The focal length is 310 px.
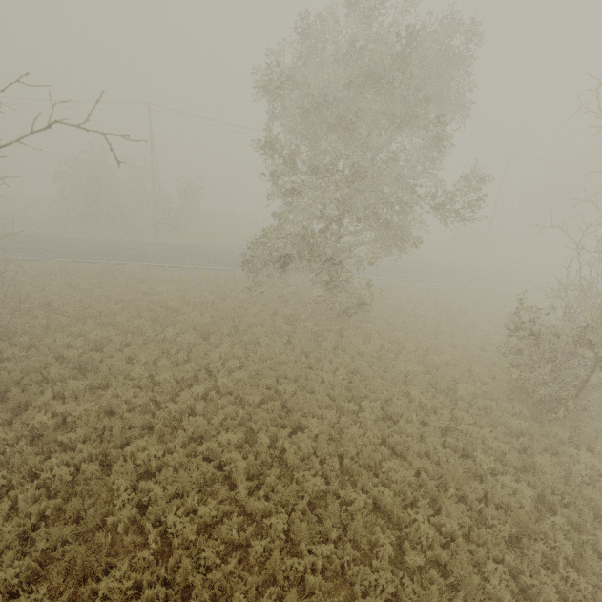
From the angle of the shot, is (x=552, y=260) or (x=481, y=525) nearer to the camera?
(x=481, y=525)

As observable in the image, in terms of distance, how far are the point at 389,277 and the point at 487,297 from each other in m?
7.28

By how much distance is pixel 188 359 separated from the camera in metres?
12.3

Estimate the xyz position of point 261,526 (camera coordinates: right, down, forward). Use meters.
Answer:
(-0.87, 4.98, 6.78)

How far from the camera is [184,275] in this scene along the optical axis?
1941 cm

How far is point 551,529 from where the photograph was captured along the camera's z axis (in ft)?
23.3

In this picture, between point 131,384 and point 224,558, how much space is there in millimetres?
6277

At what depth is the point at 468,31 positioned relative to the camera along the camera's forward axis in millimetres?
11776

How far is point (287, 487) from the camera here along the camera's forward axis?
7205mm

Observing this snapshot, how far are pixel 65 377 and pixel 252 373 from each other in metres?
6.14

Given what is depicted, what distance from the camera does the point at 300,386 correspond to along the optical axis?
448 inches

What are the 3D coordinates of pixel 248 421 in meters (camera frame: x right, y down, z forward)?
(-1.61, 3.69, 9.40)

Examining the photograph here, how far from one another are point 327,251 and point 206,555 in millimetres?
10429

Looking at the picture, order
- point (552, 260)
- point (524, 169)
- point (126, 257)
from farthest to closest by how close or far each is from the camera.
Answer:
point (524, 169), point (552, 260), point (126, 257)

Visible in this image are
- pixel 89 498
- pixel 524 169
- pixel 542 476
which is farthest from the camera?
pixel 524 169

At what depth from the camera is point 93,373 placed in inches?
395

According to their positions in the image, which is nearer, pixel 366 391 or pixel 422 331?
pixel 366 391

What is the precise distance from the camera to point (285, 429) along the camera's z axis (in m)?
8.98

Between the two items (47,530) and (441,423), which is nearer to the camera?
(47,530)

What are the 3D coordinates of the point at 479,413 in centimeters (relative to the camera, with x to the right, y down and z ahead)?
(617, 389, 1056)

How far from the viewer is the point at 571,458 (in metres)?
9.38

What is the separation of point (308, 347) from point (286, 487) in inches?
252
